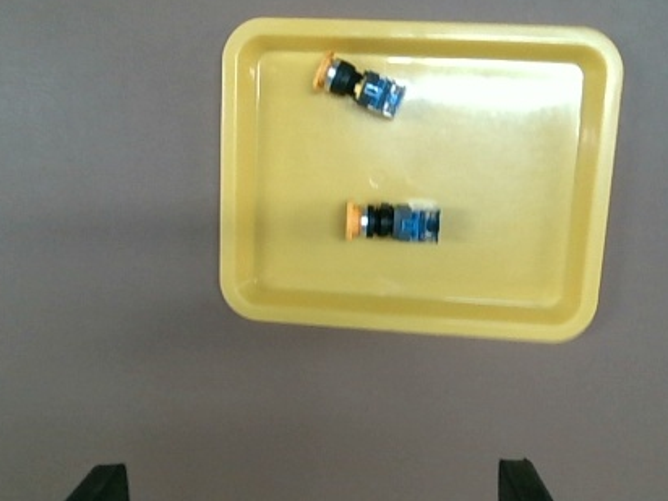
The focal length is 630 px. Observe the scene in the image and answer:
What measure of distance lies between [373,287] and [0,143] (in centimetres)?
38.2

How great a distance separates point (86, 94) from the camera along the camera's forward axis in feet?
1.927

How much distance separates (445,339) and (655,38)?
316mm

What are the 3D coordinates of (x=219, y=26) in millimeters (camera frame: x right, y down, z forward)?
(-102, -199, 560)

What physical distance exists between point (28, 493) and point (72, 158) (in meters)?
0.359

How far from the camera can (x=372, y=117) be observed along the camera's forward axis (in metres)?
0.556

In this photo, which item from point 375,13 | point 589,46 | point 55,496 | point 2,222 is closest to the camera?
point 589,46

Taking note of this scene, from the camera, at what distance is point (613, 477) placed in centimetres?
58.0

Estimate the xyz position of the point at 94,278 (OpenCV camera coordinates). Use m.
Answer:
(-0.232, 0.027, 0.618)

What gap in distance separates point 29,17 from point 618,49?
52.6cm

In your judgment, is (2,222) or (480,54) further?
(2,222)

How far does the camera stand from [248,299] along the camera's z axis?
574mm

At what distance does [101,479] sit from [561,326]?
0.469 meters

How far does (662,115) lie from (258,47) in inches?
13.82

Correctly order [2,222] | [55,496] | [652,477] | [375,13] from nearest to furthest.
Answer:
1. [375,13]
2. [652,477]
3. [2,222]
4. [55,496]

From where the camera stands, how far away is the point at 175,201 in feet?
1.946

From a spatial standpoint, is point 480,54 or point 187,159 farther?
point 187,159

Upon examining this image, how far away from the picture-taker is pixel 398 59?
54.3cm

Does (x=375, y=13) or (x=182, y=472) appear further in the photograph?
(x=182, y=472)

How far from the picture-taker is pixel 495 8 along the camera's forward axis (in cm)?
52.4

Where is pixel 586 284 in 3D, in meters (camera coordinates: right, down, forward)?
(0.217, 0.029, 0.533)

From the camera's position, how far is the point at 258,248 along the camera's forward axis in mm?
591

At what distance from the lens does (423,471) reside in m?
0.604
